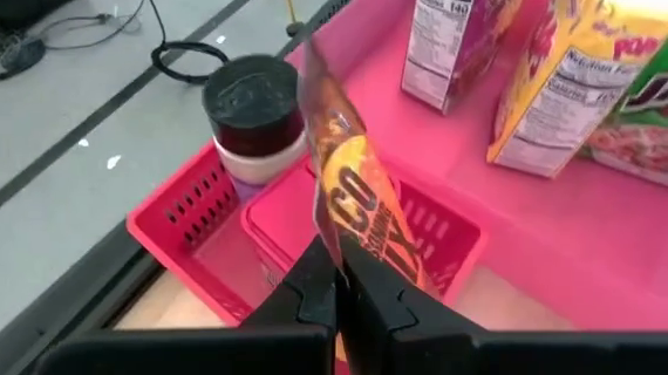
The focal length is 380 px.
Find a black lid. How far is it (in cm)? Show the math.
Pixel: (250, 89)
Endpoints: (246, 57), (258, 156)
Span in pixels = sqrt((258 - 246)**2 + (156 - 57)**2) = 100 px
Physical span ~ 4.5 cm
Distance from the camera = focal length * physical span / span in pixels = 380 * 4.5 / 100 = 17.1 cm
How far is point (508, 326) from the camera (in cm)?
21.2
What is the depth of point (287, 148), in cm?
17.0
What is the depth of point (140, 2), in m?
1.84
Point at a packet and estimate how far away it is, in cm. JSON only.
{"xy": [469, 1], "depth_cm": 20.9}
